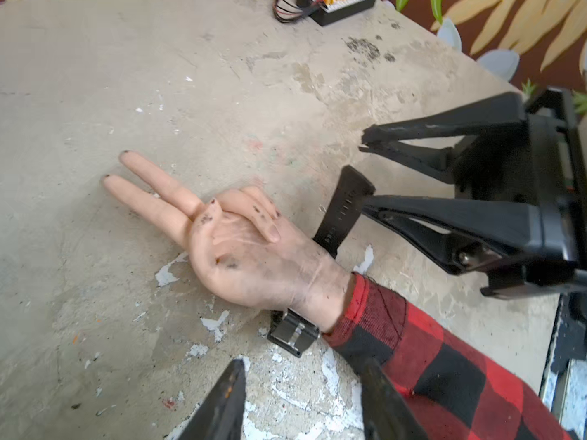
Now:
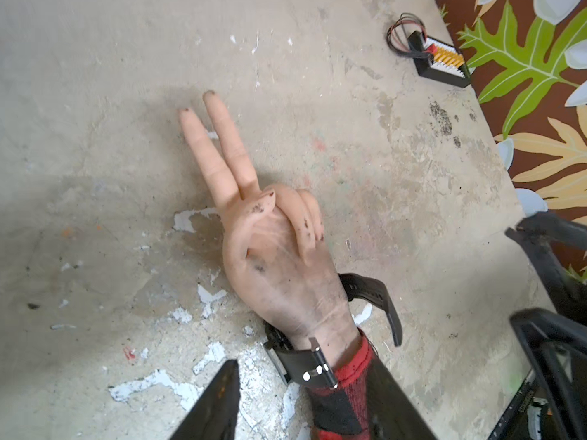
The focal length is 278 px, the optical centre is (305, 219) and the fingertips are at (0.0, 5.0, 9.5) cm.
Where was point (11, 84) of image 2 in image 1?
out of view
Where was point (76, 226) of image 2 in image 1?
[81, 328]
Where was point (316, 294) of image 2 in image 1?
[296, 262]
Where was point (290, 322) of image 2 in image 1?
[283, 296]
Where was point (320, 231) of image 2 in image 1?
[274, 209]
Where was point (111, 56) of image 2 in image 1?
[49, 186]
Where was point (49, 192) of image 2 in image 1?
[50, 315]
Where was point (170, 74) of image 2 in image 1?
[101, 171]
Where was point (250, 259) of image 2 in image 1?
[221, 263]
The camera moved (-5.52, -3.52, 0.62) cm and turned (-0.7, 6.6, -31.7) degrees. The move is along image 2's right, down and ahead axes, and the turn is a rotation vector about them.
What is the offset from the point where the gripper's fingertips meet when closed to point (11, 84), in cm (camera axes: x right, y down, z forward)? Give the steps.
In image 1: out of view, so can't triangulate
Depth ≈ 18.0 cm
Right of the camera ≈ -19.1 cm
Down from the camera ≈ -8.2 cm
From the fingertips = (right, down, depth) − fingertips = (-19.1, -8.2, 18.0) − (0.0, 5.0, 9.5) = (-19.1, -13.2, 8.5) cm
If I closed now, would that point be between the fingertips? no
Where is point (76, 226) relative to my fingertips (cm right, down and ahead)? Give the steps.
In image 1: (81, 328)
Lens distortion: small
With the camera's turn undone = (81, 328) rotated by (0.7, -6.6, 31.7) degrees = (-3, 178)
Disparity in x = -3 − 76 = -79 px
Pixels from centre = -3 − 305 = -308 px
Depth = (focal length × move right − pixels from centre × move ahead) / disparity = (278 × (-5.52) − (-308) × 0.62) / (-79) = (-1534.56 − (-190.96)) / (-79) = -1343.6 / (-79) = 17.0 cm
Right of the camera = (x − centre x) × depth / focal length = (76 − 305) × 17.0 / 278 = -14.0 cm
Down from the camera = (y − centre y) × depth / focal length = (226 − 219) × 17.0 / 278 = 0.4 cm
From the fingertips = (right, down, depth) − fingertips = (-14.0, 0.4, 17.0) − (0.0, 5.0, 9.5) = (-14.0, -4.6, 7.5) cm
If I closed now, would that point be between the fingertips? no
